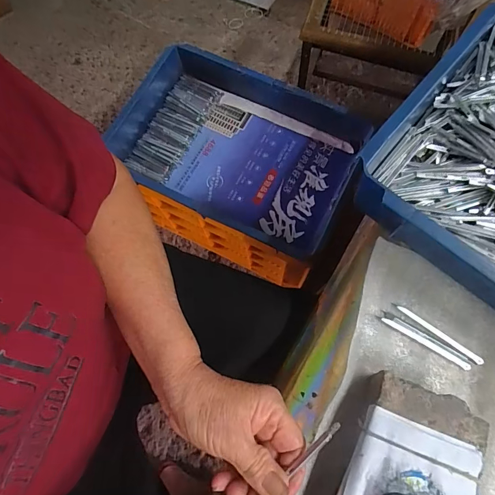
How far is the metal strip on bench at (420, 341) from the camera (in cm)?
35.5
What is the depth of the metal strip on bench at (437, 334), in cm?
36.2
